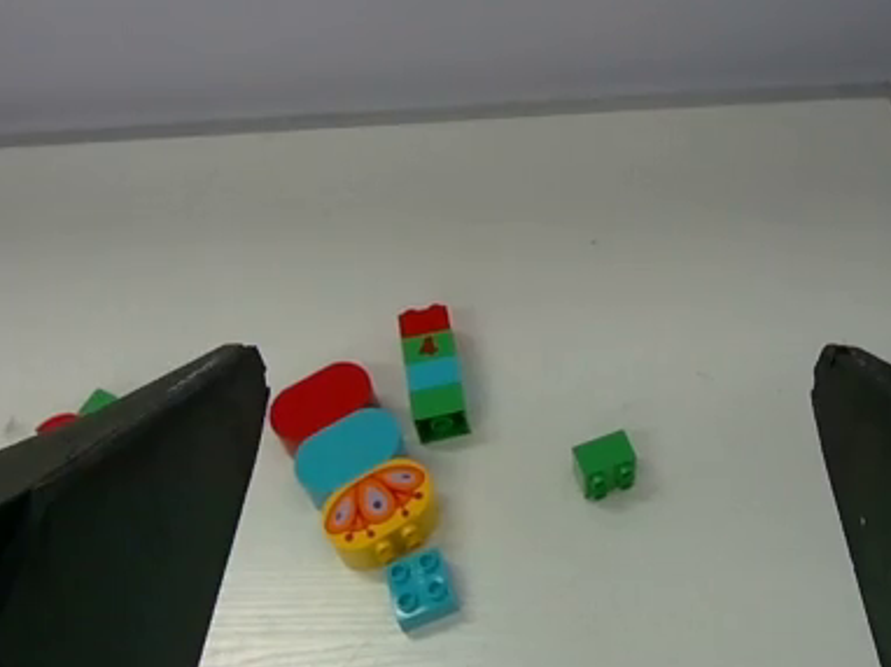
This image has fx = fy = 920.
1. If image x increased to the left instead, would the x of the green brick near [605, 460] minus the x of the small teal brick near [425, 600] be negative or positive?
negative
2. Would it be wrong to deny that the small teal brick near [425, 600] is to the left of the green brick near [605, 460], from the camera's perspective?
yes
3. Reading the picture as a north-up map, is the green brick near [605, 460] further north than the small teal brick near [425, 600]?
yes
